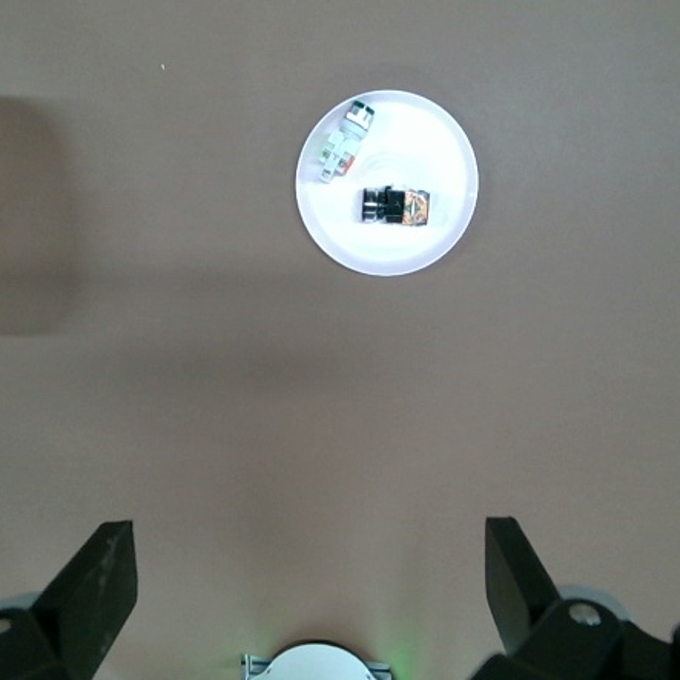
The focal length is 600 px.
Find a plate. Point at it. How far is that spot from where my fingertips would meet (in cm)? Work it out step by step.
Where the fingertips would meet: at (309, 530), depth ≈ 16.4 cm
Plate: at (415, 146), depth ≈ 60.1 cm
Ahead = object depth - fingertip depth = 60.1 - 16.4 = 43.7 cm
Right of the fingertips ≈ 7.8 cm
Down from the fingertips ≈ -22.9 cm
Distance = √(ahead² + right² + down²) = √(43.7² + 7.8² + (-22.9)²) = 49.9 cm
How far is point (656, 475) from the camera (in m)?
0.667
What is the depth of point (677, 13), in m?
0.568
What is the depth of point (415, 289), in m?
0.637
